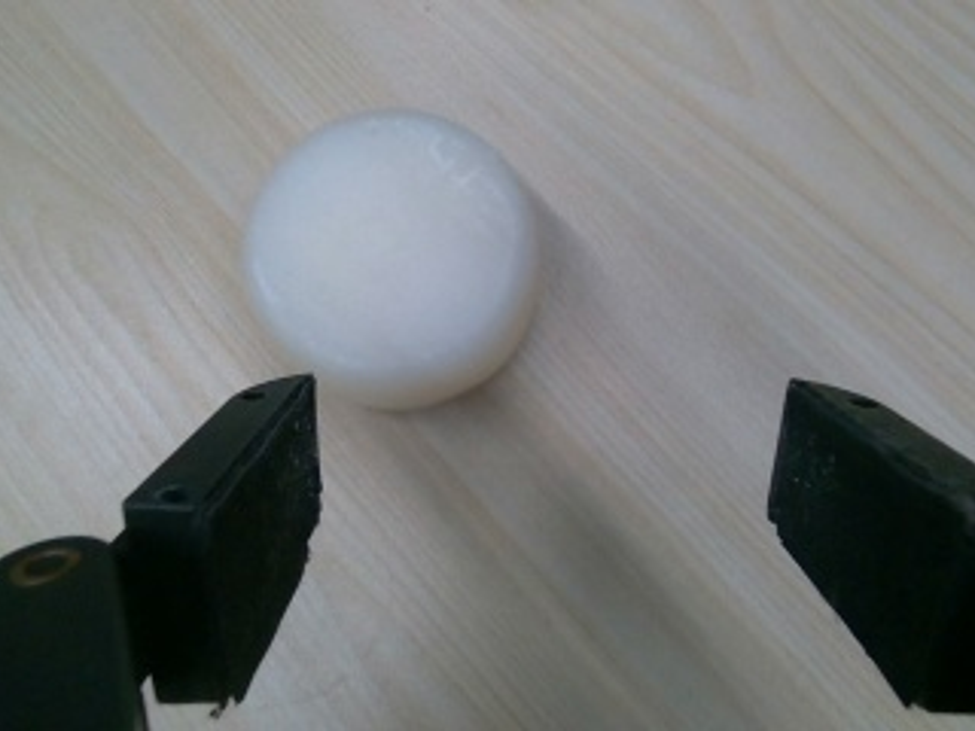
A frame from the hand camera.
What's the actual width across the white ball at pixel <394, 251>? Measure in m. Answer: Approximately 0.061 m.
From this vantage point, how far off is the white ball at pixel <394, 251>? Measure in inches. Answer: Approximately 5.4 in.
